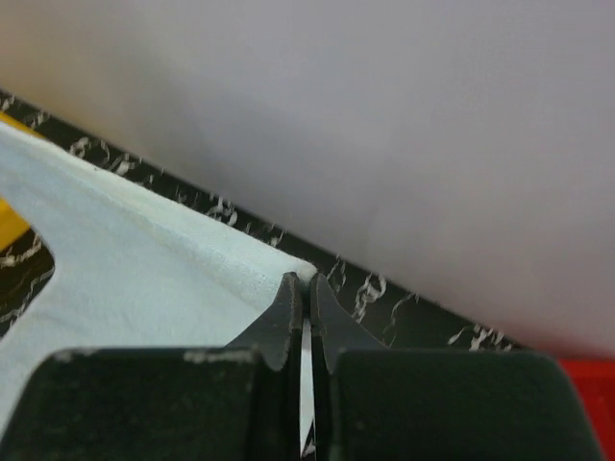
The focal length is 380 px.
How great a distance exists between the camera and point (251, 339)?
8.4 cm

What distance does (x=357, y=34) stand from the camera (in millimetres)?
236

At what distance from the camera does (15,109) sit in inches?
22.16

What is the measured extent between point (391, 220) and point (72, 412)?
35.1 centimetres

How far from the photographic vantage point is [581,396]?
387mm

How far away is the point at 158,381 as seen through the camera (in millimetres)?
32

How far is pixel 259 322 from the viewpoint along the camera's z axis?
9.6 cm

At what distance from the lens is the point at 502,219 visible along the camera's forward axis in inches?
11.73

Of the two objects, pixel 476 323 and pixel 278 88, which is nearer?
pixel 278 88

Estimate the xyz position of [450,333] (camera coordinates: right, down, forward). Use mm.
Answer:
(157, 112, 425)

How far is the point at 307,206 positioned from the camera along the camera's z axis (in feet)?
1.37

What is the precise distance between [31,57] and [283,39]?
15.29 inches

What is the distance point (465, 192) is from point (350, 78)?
12.5 centimetres

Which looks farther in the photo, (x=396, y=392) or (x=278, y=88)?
(x=278, y=88)

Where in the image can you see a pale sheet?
(144, 279)

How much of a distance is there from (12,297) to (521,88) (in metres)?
0.52

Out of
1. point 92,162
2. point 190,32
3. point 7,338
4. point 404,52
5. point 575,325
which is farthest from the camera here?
point 92,162

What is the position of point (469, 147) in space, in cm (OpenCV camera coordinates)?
(11.0, -6.1, 26.1)
